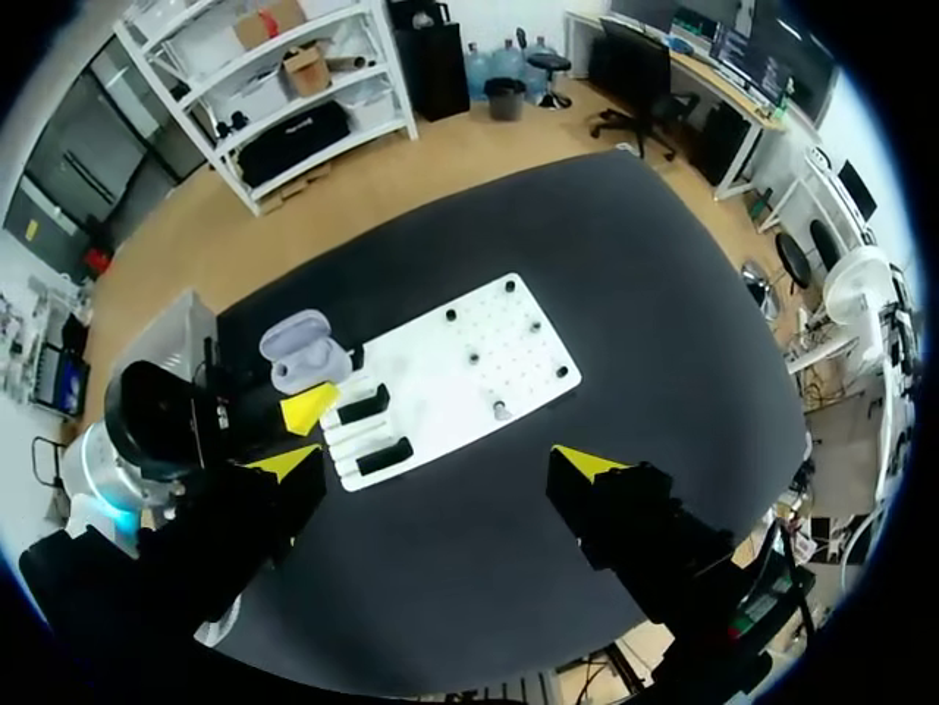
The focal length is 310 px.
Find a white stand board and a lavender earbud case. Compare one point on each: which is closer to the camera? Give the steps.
White stand board: at (514, 315), depth ≈ 36.2 cm
Lavender earbud case: at (304, 351), depth ≈ 17.8 cm
Compare the depths: 17.8 < 36.2
Closer to the camera: lavender earbud case
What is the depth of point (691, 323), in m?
0.33
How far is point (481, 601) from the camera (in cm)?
25.8
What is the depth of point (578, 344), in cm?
34.6
